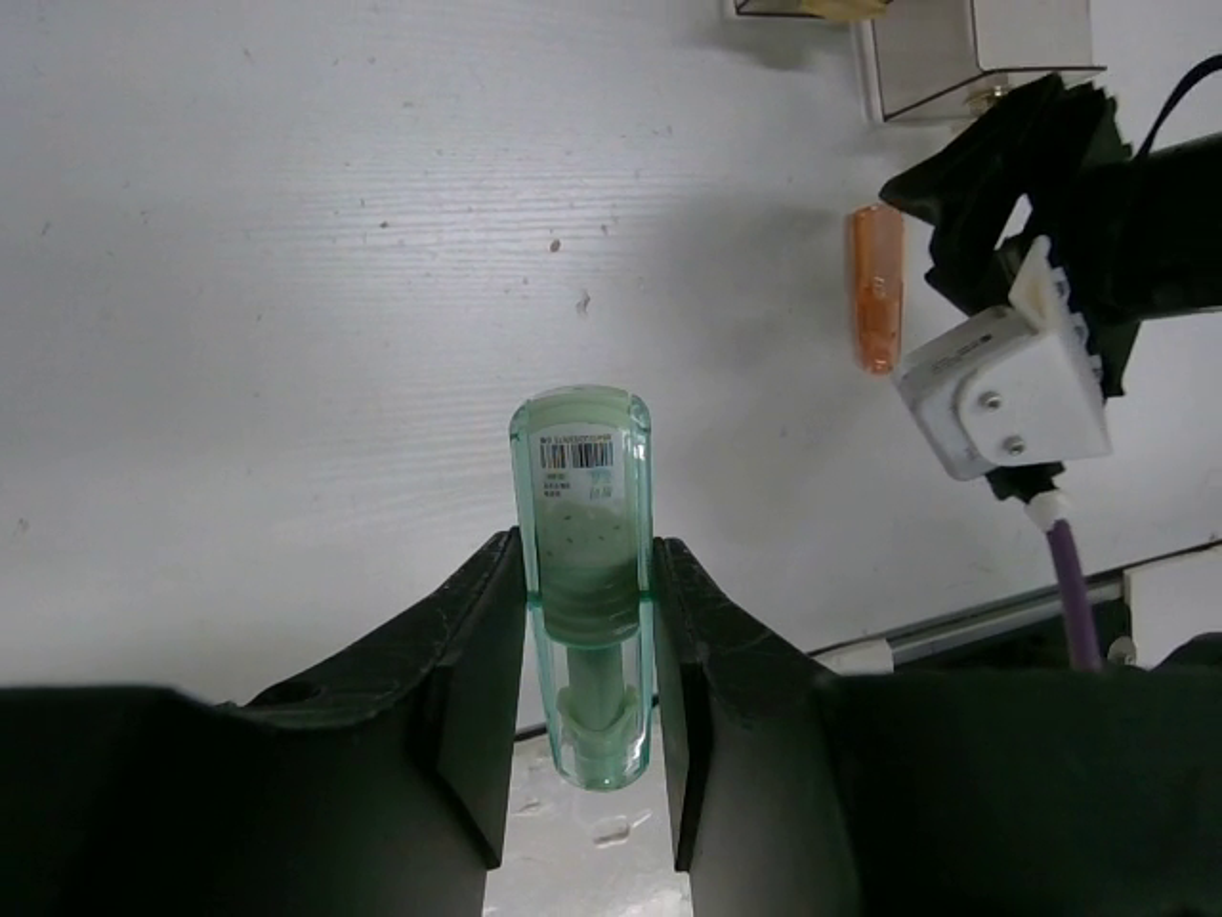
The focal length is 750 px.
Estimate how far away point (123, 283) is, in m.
0.258
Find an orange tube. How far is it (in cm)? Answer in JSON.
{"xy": [875, 224], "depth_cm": 37.3}
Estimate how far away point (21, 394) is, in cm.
24.9
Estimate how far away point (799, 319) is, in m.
0.373
